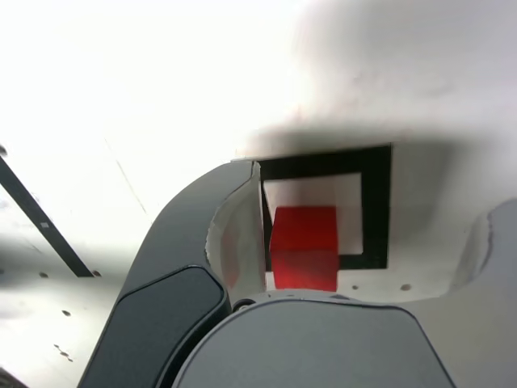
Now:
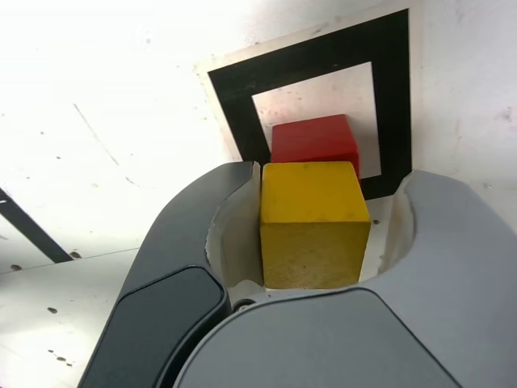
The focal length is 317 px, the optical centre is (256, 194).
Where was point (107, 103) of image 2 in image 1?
[146, 170]
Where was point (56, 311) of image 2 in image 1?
[69, 314]
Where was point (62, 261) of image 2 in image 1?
[84, 276]
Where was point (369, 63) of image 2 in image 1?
[360, 173]
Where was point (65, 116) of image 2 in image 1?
[111, 173]
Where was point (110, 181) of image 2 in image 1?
[137, 224]
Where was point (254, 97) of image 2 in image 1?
[265, 182]
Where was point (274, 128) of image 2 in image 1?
[278, 208]
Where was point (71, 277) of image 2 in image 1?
[88, 290]
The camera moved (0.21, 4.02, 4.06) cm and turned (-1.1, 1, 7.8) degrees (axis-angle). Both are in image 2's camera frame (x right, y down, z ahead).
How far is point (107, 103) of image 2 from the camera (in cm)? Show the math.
In image 1: (146, 170)
Lens distortion: small
Without the rotation = (146, 170) rotated by (1.1, -1, -7.8) degrees = (137, 179)
Disparity in y = 179 − 103 = 76 px
Pixels from centre = 179 − 194 = -15 px
Depth = (focal length × move down − pixels from centre × move ahead) ÷ disparity = (317 × 4.02 − (-15) × 4.06) ÷ 76 = (1274.34 − (-60.9)) ÷ 76 = 1335.24 ÷ 76 = 17.6 cm
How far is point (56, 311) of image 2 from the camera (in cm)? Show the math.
In image 1: (69, 314)
Lens distortion: small
Without the rotation = (69, 314) rotated by (1.1, -1, -7.8) degrees = (81, 333)
Disparity in x = 81 − 56 = 25 px
Pixels from centre = 81 − 256 = -175 px
Depth = (focal length × move right − pixels from centre × move ahead) ÷ disparity = (317 × 0.21 − (-175) × 4.06) ÷ 25 = (66.57 − (-710.5)) ÷ 25 = 777.07 ÷ 25 = 31.1 cm
